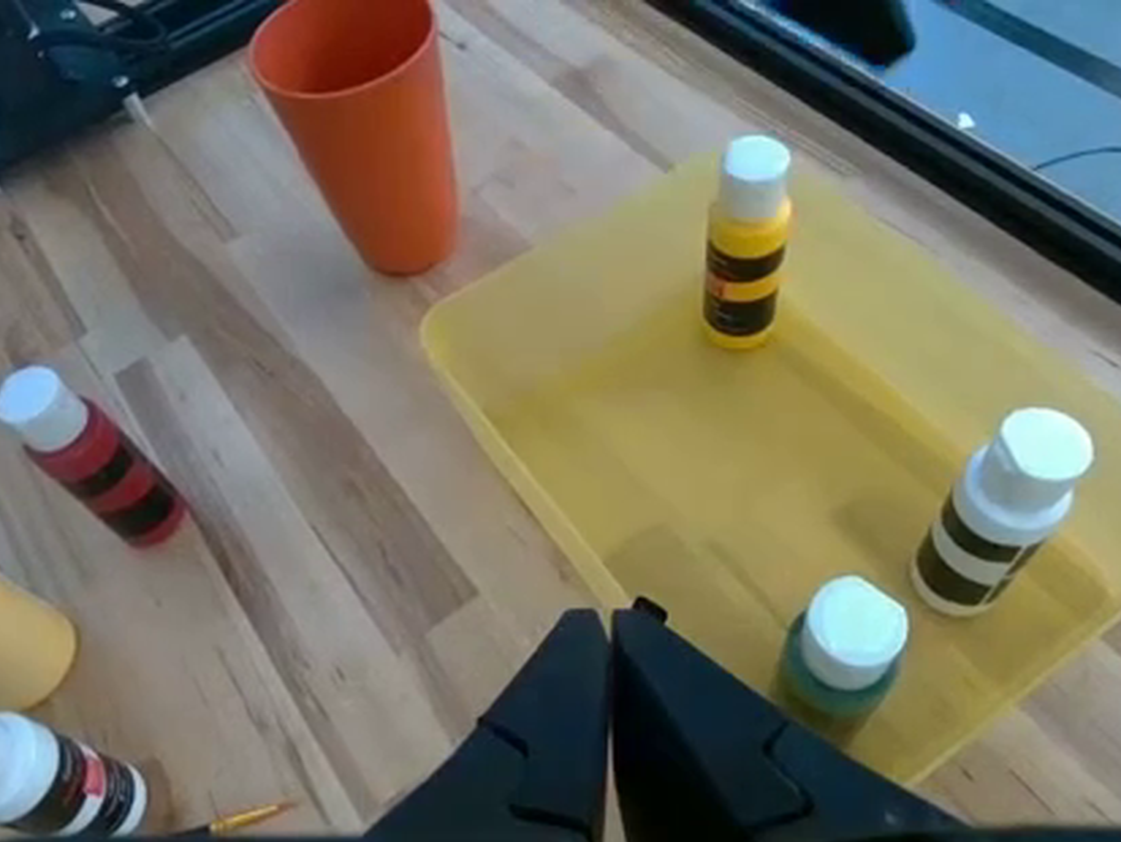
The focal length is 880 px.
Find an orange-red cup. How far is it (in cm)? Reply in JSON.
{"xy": [343, 52], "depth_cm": 42.4}
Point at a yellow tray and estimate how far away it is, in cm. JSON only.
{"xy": [728, 476], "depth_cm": 38.9}
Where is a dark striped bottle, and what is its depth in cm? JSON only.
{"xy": [1008, 506], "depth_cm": 27.8}
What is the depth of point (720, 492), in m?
0.386
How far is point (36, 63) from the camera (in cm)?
55.1
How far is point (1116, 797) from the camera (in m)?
0.305
